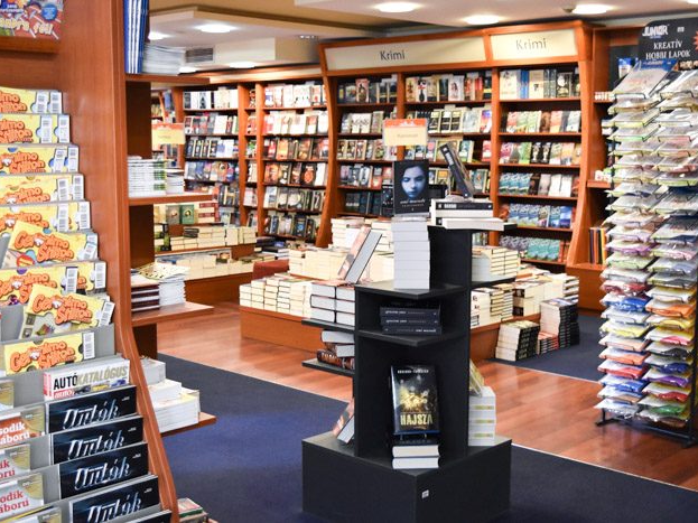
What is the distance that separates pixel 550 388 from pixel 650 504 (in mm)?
2126

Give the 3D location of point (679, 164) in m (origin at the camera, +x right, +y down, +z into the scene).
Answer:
(1.93, -0.57, 5.37)

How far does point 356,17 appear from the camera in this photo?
10250 millimetres

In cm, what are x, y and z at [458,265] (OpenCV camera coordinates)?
(50, 2, 417)

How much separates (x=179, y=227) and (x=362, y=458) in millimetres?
6282

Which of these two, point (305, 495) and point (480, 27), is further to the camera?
point (480, 27)

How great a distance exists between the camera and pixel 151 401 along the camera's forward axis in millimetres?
3357

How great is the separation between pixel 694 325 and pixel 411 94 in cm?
601

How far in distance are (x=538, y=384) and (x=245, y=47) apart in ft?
21.5

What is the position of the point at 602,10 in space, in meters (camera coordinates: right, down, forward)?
(2.30, -2.28, 8.36)

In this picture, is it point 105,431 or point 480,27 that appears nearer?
point 105,431

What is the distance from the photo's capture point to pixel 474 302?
286 inches

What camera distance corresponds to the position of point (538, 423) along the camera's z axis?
5.84 metres

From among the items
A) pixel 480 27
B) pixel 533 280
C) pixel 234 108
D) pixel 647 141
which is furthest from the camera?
pixel 234 108

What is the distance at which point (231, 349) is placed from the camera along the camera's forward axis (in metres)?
7.86

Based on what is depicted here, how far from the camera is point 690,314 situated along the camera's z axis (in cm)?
545

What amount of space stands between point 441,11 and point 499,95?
5.89ft

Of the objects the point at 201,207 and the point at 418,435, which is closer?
the point at 418,435

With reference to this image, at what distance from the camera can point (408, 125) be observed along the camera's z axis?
5.32 metres

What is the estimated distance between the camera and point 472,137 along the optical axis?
10549mm

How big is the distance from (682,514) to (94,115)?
10.7ft

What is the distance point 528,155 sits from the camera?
9875mm

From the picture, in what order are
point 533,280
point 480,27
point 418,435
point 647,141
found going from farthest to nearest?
point 480,27
point 533,280
point 647,141
point 418,435
